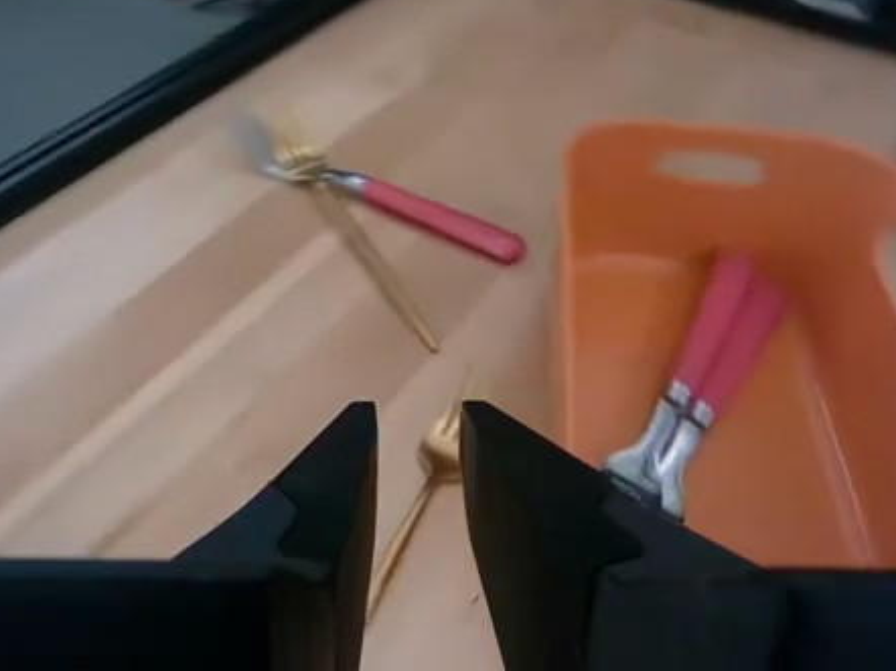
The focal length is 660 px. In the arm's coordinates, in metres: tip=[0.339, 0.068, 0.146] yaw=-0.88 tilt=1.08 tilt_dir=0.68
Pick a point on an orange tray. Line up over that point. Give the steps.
Orange tray: at (832, 485)
Spot straight below the gripper: (378, 663)
Gap right in the picture ~ 0.182 m
Gap up in the picture ~ 0.063 m
Picture right, in the arm's axes = (cos(yaw), sin(yaw)) = (cos(-0.88), sin(-0.88)) = (0.637, -0.771)
Picture up, in the arm's axes = (-sin(yaw), cos(yaw)) = (0.771, 0.637)
Move = gap right * picture right + gap up * picture up = 0.182 * (0.637, -0.771) + 0.063 * (0.771, 0.637) = (0.165, -0.100) m
Goal = tip + move = (0.339, 0.068) + (0.165, -0.100) = (0.504, -0.032) m
Distance to move = sqrt(0.165**2 + (-0.100)**2) = 0.193 m
Lined up before moving (within 0.02 m)? 0.193 >= 0.02, so no
